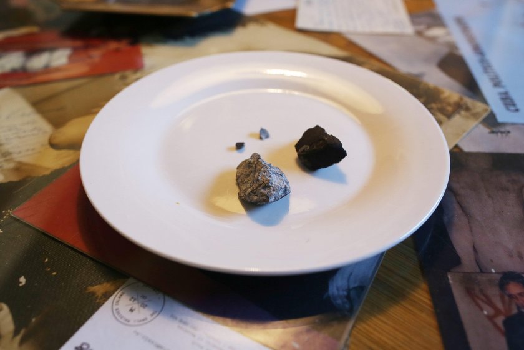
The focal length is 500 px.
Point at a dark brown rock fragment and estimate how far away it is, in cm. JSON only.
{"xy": [319, 149], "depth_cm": 32.1}
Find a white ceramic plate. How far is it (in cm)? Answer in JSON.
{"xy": [197, 164], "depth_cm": 33.7}
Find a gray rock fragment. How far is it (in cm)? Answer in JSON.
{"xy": [261, 181], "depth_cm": 29.8}
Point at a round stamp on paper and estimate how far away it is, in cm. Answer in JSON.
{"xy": [137, 304], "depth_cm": 27.6}
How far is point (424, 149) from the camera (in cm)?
32.0
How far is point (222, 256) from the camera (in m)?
0.256
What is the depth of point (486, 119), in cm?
40.9
